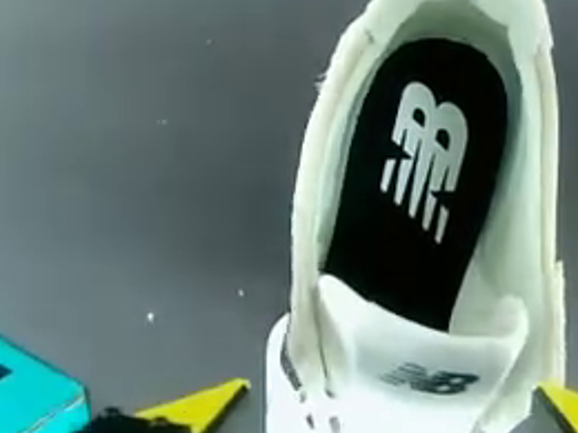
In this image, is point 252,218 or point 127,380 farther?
point 127,380

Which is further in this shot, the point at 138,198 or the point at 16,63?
the point at 16,63

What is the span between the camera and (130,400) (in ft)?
0.896

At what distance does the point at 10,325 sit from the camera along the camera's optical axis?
0.976 ft

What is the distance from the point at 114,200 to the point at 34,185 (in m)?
0.071

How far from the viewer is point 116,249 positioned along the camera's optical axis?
26.3cm

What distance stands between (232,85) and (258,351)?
141mm

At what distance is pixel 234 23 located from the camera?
0.767ft

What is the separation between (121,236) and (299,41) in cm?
14.6

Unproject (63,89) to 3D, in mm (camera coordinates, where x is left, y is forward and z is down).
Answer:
(147, 266, -79)

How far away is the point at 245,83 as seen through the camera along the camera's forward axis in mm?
234

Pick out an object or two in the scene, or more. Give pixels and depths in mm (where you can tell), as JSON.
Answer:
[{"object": "black table", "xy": [67, 103], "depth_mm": 266}, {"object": "black insole", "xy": [421, 178], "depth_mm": 174}, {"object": "white mesh sneaker", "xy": [421, 371]}]

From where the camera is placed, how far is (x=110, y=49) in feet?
0.837

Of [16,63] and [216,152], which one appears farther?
[16,63]

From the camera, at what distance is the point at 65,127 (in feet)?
0.878

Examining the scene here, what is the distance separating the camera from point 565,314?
0.203 m

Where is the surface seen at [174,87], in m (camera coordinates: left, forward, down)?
(0.064, 0.245, -0.069)

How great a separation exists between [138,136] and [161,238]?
0.190ft
